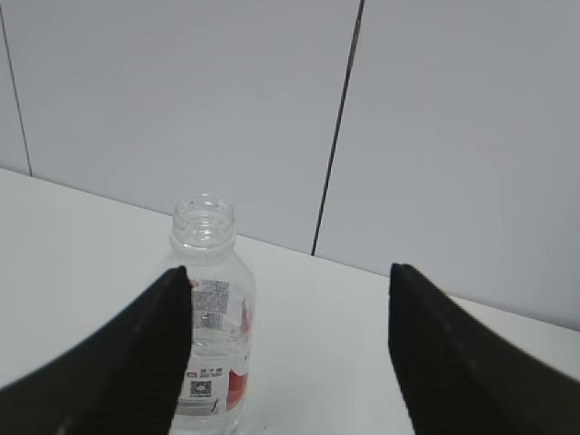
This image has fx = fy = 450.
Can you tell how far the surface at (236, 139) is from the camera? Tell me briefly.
Roughly 19.7in.
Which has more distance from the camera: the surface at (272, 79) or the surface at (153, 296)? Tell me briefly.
The surface at (272, 79).
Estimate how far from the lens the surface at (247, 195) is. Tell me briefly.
Depth: 21.1in.
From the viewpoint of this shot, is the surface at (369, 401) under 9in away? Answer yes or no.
no
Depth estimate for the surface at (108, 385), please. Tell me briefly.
Maybe 2.8in.
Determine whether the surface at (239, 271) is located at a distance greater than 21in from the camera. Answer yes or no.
no
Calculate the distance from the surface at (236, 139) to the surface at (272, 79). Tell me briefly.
approx 3.3in
